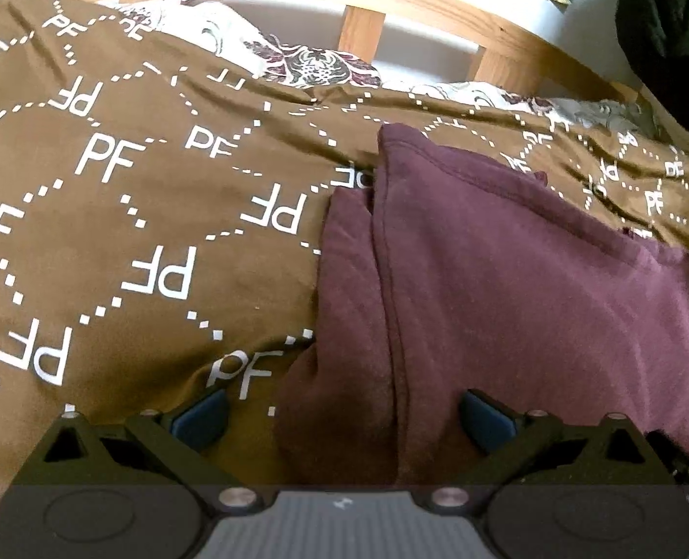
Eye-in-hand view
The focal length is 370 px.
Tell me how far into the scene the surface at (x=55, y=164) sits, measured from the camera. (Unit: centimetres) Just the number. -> 13.9
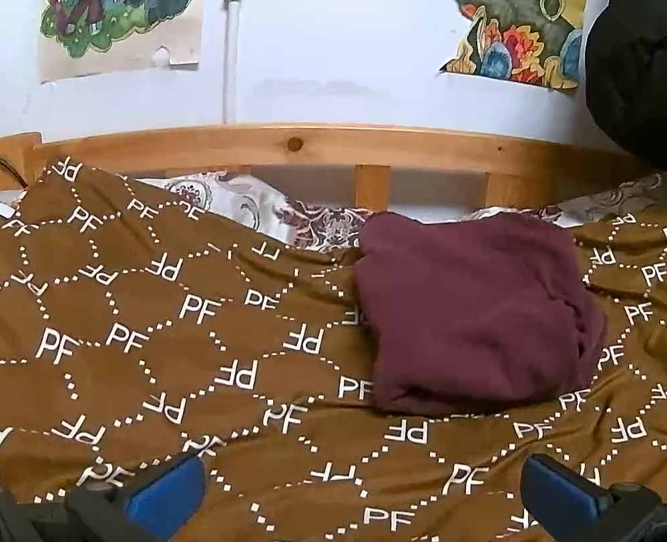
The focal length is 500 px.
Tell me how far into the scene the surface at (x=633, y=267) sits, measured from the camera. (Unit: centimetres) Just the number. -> 49.2
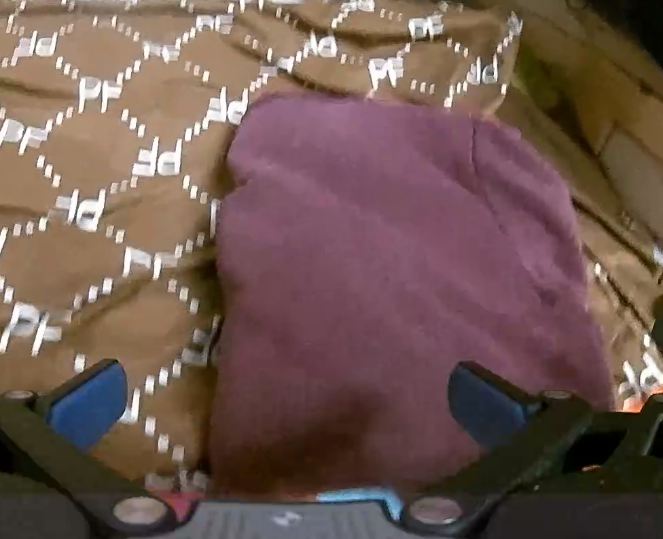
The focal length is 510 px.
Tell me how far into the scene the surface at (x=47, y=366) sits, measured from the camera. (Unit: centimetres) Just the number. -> 20.2
